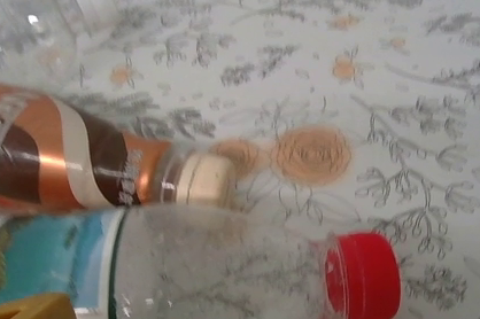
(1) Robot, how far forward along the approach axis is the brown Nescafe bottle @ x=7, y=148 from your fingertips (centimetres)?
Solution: about 9.2 centimetres
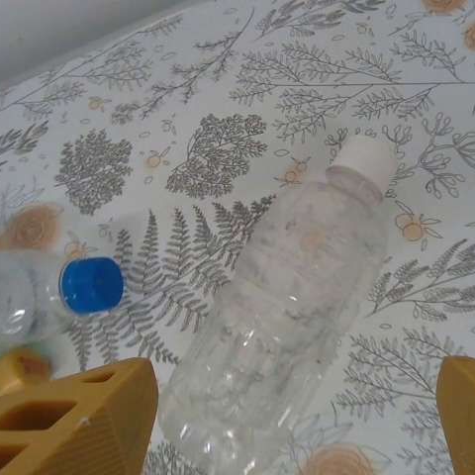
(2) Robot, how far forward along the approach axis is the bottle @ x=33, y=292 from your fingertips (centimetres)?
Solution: about 10.1 centimetres
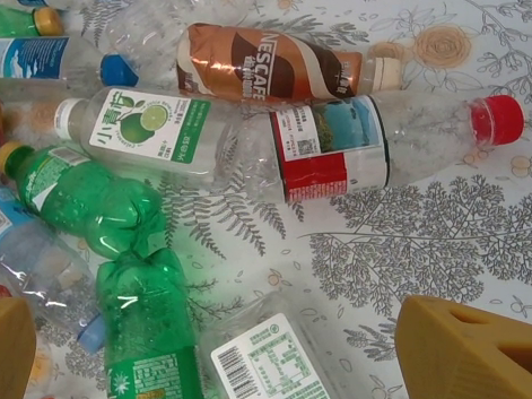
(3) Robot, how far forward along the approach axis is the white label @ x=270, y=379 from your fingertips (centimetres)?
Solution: about 10.4 centimetres
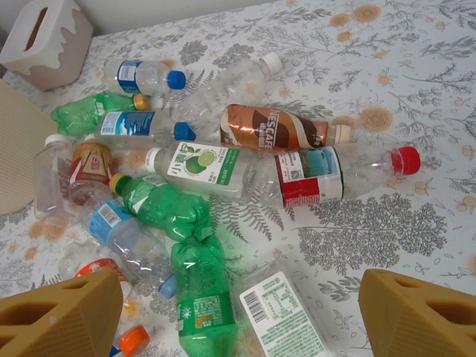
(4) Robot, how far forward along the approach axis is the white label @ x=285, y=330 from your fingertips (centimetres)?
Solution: about 11.5 centimetres
